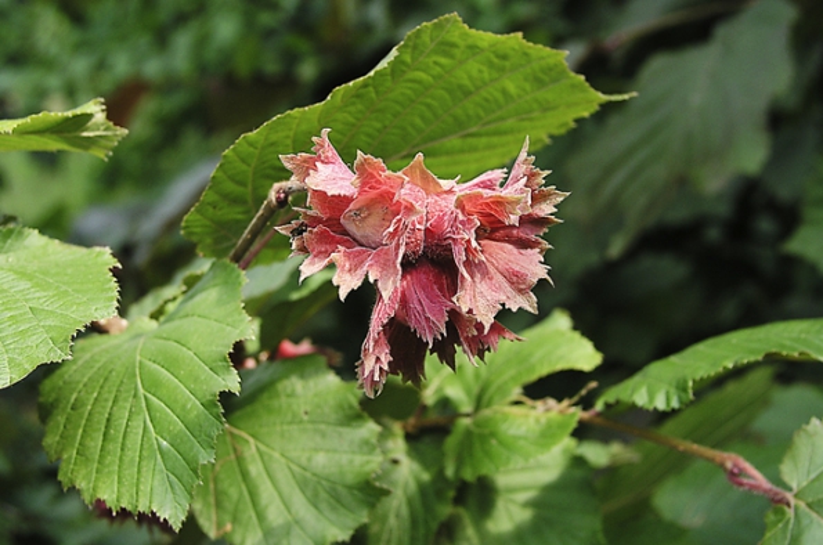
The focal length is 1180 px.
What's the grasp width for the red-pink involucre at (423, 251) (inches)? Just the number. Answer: 2.0
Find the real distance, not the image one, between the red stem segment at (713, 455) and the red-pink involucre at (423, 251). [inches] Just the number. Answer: 4.0
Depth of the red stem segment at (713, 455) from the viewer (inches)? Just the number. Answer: 11.1
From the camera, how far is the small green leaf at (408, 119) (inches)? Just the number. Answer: 10.8
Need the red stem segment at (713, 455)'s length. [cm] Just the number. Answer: 5.4
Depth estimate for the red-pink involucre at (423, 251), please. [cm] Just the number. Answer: 22.7
